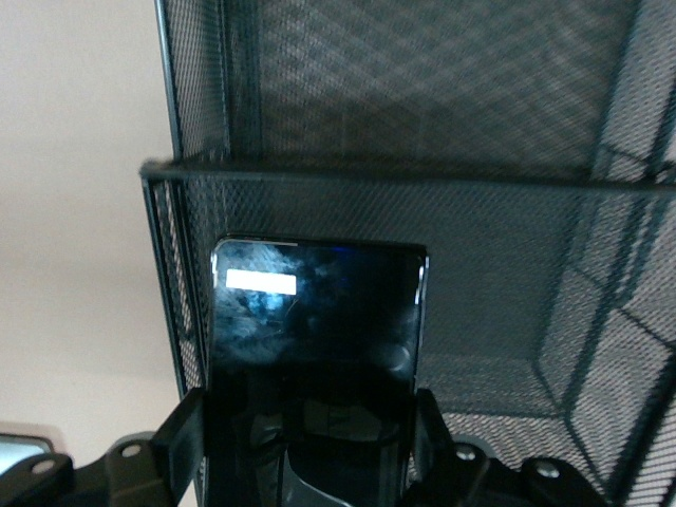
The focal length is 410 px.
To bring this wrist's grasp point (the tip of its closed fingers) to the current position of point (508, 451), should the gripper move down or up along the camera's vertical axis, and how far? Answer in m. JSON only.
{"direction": "down", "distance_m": 0.077}

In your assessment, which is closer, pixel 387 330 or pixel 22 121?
pixel 387 330

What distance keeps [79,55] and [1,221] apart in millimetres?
152

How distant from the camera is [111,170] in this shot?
0.30 meters

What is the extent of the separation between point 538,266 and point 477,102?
5.29 inches

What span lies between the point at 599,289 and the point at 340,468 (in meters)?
0.22

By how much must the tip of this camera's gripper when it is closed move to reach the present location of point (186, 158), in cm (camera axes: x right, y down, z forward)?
(-5.4, -10.0, 0.8)

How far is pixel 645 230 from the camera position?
229 mm

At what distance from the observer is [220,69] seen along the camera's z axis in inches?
8.54

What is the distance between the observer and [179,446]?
12.4 centimetres

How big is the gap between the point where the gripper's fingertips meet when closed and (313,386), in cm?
2.6

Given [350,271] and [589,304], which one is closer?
[350,271]

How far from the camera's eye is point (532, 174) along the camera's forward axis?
0.29 m

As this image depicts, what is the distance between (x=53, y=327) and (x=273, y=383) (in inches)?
12.69

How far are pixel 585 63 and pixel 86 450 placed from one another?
561mm

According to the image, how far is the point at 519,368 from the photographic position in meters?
0.36

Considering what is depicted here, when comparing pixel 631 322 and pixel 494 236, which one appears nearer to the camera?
pixel 631 322

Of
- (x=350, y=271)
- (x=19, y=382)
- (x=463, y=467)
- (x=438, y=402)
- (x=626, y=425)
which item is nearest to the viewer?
(x=463, y=467)

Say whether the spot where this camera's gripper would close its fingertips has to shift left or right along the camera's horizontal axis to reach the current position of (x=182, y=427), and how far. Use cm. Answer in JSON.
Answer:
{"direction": "left", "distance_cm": 3.8}

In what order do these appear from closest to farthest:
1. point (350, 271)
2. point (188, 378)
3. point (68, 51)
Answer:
point (350, 271) → point (188, 378) → point (68, 51)

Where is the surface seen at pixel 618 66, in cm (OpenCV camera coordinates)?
(18.1, -12.3, 26.4)

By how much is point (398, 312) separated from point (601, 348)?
0.656 feet

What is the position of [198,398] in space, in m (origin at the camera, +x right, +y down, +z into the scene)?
(-0.050, 0.051, 0.143)

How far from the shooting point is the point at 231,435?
0.472 feet

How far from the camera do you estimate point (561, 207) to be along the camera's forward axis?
0.30m

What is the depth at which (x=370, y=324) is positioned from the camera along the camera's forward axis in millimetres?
139

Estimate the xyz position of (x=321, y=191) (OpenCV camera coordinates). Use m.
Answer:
(-0.014, -0.047, 0.301)
